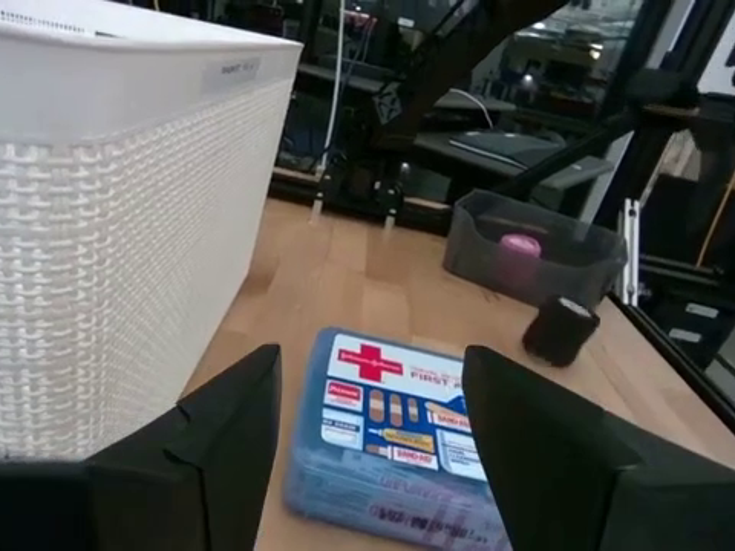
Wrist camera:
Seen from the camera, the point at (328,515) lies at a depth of 10.8 inches.
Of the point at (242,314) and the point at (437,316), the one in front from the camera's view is the point at (242,314).
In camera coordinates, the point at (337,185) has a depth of 32.9 inches.
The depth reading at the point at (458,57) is 25.3 inches.
